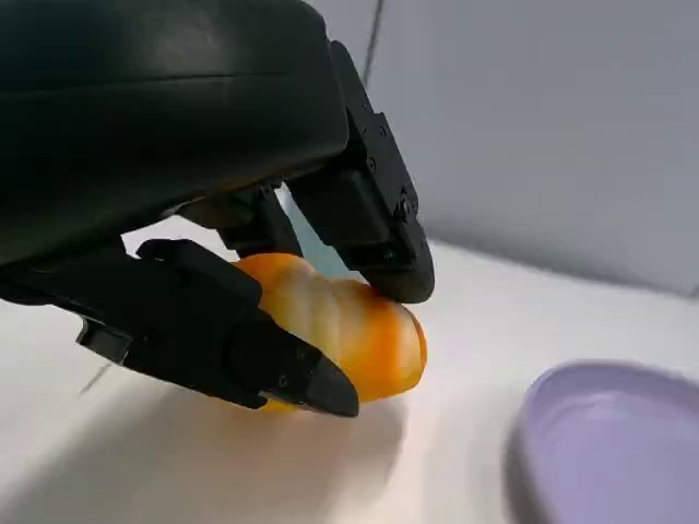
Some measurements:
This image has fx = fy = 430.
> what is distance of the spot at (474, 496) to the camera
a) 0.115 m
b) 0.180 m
b)
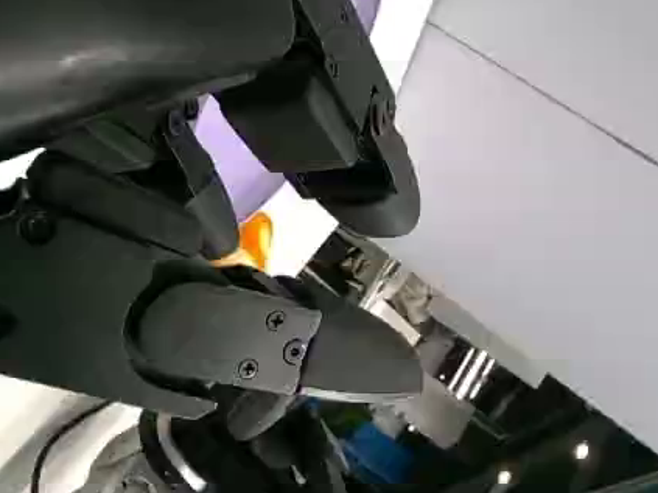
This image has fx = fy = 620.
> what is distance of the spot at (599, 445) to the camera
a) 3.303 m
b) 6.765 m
a)
